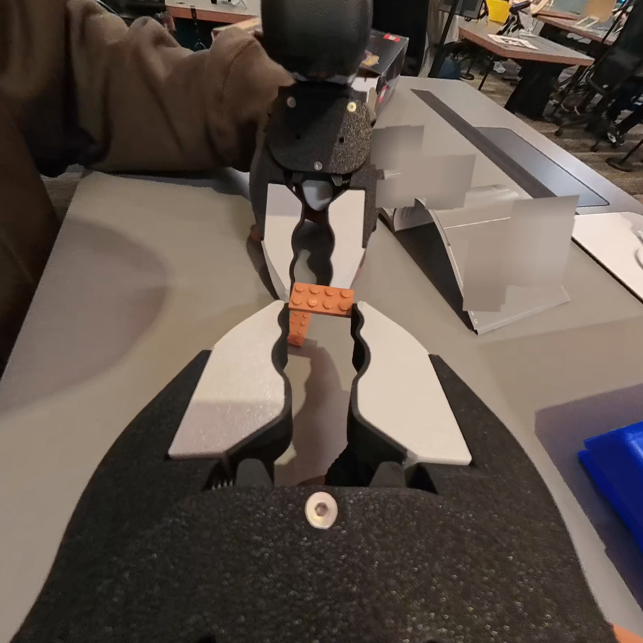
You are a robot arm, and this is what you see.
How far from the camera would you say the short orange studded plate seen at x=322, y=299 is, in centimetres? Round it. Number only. 14
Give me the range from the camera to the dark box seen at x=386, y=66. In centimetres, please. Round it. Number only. 41
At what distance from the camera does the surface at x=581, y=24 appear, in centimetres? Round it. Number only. 315
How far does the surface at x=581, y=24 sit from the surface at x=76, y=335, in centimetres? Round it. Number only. 559
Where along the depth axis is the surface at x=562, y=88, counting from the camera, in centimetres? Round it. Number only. 340
